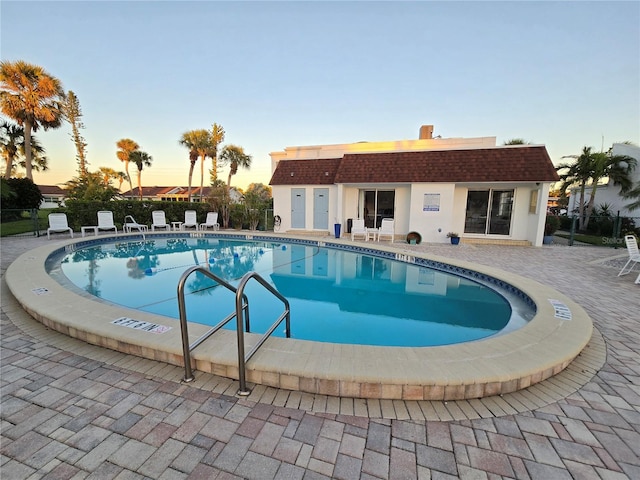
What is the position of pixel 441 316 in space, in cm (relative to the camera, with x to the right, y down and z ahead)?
(229, 144, 509)

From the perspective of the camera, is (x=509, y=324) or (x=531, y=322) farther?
(x=509, y=324)

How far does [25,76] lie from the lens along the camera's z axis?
17.1m

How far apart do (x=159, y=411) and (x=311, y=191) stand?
1299cm

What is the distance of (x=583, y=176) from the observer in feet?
55.4

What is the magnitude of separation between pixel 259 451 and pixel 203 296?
4652mm

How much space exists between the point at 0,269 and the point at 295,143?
699 inches

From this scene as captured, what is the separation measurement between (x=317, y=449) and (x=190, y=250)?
10509 millimetres

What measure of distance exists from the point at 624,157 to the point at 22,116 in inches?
1499

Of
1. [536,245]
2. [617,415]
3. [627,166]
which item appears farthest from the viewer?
[627,166]

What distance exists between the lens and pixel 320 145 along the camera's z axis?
60.1 feet

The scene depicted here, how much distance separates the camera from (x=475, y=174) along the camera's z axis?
11.3 meters

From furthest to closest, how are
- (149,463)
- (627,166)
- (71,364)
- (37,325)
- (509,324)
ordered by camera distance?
(627,166)
(509,324)
(37,325)
(71,364)
(149,463)

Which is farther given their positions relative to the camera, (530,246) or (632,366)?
(530,246)

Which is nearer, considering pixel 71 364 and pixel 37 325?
pixel 71 364

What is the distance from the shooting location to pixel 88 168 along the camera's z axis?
19.8 metres

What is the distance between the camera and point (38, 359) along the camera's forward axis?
2.69 metres

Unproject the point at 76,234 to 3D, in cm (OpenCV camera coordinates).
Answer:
(-1145, -26, 1267)

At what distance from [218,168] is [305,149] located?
49.8 feet

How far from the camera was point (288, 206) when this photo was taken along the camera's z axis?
14.9 meters

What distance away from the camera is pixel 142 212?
15.4m

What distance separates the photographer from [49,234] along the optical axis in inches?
461

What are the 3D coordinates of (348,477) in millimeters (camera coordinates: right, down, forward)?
(163, 1362, 1545)
